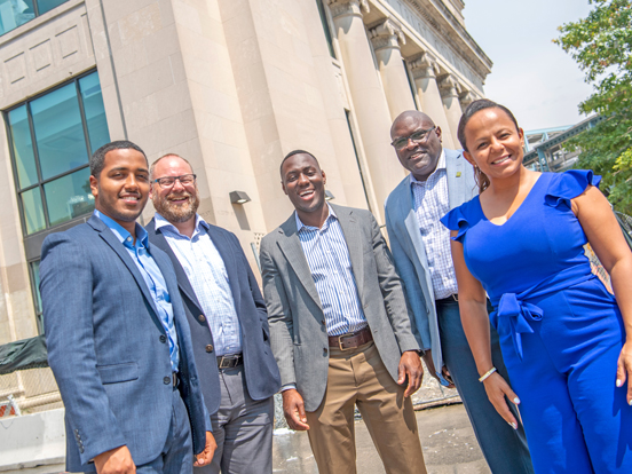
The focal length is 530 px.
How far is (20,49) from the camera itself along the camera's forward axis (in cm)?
1353

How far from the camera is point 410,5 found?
23.9 m

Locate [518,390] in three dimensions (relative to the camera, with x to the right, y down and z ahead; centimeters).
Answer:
(95, 73, 255)

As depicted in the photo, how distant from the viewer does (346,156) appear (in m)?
15.0

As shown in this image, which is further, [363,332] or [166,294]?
[363,332]

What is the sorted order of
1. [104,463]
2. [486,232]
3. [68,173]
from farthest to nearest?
[68,173] → [486,232] → [104,463]

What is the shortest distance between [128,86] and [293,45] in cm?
445

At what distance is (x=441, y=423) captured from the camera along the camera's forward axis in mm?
6869

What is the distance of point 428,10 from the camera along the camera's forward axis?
25255mm

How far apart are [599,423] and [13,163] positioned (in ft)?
49.0

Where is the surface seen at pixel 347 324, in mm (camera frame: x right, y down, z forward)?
(218, 609, 3697)

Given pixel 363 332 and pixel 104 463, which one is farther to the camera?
pixel 363 332

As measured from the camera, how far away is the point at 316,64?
49.4ft

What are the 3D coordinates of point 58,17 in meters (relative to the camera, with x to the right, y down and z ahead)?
(-6.42, -5.48, 12.97)

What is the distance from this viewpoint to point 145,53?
11.3 metres

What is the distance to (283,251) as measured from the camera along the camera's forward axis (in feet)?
12.7

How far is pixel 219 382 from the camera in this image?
3404 millimetres

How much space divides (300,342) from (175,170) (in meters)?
1.59

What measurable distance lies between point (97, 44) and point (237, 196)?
5.29 meters

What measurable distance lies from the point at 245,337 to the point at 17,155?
12.9 meters

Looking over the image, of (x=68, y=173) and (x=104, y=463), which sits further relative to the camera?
(x=68, y=173)

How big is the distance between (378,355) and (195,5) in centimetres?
1053

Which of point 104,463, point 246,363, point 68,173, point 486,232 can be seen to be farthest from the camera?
point 68,173
